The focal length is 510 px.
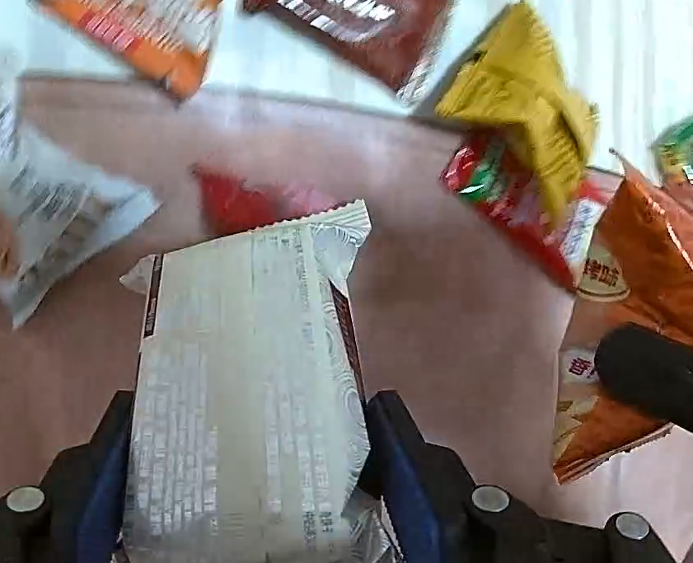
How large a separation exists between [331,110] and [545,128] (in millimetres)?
98

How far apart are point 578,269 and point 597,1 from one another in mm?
155

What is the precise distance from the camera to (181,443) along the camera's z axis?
0.096 m

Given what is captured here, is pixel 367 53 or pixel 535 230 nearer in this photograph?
pixel 367 53

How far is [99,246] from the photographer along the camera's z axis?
182 mm

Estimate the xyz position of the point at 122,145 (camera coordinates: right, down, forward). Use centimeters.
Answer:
(-8.5, -5.3, 17.6)

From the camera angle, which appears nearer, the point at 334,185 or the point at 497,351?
the point at 334,185

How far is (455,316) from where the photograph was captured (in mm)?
242

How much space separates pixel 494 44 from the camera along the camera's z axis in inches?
8.31

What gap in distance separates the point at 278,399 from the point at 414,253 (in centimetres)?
13.7

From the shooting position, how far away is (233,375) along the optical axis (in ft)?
0.352

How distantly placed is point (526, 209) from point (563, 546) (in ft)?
0.634

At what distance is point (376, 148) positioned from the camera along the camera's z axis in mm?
212

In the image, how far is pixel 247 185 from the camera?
19.8cm

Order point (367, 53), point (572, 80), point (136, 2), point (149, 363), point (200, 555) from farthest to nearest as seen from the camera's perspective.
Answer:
1. point (572, 80)
2. point (367, 53)
3. point (136, 2)
4. point (149, 363)
5. point (200, 555)

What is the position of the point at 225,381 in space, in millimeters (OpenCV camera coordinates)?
(-26, 22, 106)

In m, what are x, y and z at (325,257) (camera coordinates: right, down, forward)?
(-0.005, -0.006, 0.131)

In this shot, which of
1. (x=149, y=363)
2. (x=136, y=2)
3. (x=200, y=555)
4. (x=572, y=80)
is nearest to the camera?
(x=200, y=555)

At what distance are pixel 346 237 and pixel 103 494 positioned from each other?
92 millimetres

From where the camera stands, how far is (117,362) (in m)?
0.191

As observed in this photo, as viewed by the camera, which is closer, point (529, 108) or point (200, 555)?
point (200, 555)

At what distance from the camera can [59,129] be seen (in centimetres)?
16.5

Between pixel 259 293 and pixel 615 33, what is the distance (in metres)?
0.267
